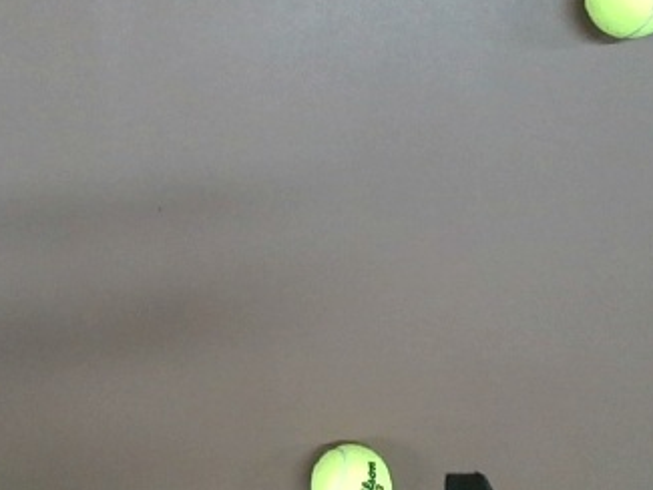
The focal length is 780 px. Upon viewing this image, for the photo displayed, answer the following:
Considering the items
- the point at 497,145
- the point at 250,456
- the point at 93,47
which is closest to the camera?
the point at 93,47

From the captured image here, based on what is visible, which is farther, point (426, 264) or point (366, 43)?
point (426, 264)

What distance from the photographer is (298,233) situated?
65.2cm

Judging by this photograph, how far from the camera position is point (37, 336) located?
0.66 m

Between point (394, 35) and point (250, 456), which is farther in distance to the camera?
point (250, 456)

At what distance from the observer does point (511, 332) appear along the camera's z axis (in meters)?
0.69

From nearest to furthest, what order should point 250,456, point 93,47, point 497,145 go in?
point 93,47 → point 497,145 → point 250,456

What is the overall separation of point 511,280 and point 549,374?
93mm

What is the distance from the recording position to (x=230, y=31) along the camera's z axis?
61.0 cm

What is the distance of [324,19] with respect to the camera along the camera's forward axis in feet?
2.01

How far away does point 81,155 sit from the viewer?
0.62 metres

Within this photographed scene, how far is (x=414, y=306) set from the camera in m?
0.67

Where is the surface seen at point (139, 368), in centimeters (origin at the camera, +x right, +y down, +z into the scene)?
(-16.2, 10.7, 66.9)

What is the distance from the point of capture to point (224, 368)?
2.213 ft

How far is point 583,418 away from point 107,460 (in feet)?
1.38

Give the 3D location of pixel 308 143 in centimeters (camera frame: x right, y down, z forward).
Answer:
(-1.6, -8.4, 63.6)

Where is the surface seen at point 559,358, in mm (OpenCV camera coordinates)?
(200, 97, 694)

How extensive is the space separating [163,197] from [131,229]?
0.04m

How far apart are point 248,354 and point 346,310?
93mm

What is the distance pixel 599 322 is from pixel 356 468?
243 mm

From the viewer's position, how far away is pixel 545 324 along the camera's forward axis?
686 millimetres

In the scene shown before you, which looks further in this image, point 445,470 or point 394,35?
point 445,470

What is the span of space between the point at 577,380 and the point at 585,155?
19.7cm
